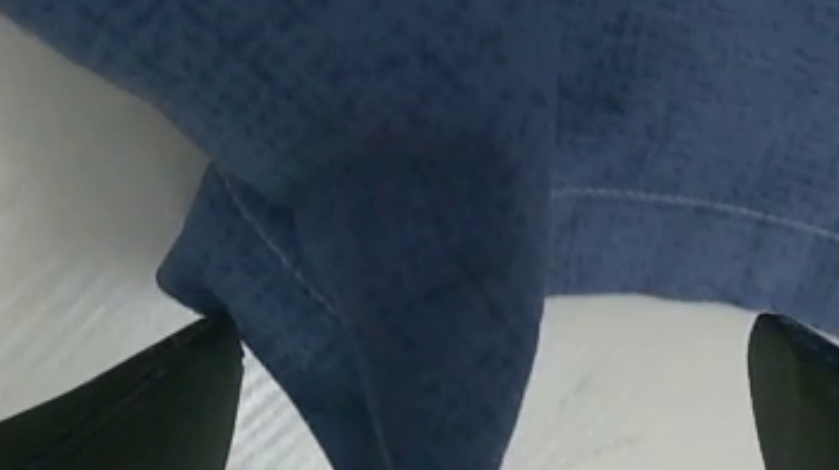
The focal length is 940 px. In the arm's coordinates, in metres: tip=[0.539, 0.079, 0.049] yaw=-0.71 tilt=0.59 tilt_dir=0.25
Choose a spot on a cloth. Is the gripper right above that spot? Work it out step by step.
Cloth: at (401, 435)
Going straight down, the gripper lands at: (490, 340)
Error right in the picture ≈ -0.020 m
Error up in the picture ≈ -0.001 m
Picture right, in the arm's axes = (cos(yaw), sin(yaw)) = (cos(-0.71), sin(-0.71)) = (0.758, -0.652)
Picture up, in the arm's axes = (-sin(yaw), cos(yaw)) = (0.652, 0.758)
Move = error right * picture right + error up * picture up = -0.020 * (0.758, -0.652) + (-0.001) * (0.652, 0.758) = (-0.016, 0.012) m
Target = tip + move = (0.539, 0.079) + (-0.016, 0.012) = (0.523, 0.091) m
Length of the move = sqrt((-0.016)^2 + 0.012^2) = 0.02000 m
Lined up (within 0.02 m)? 0.02000 >= 0.02, so no
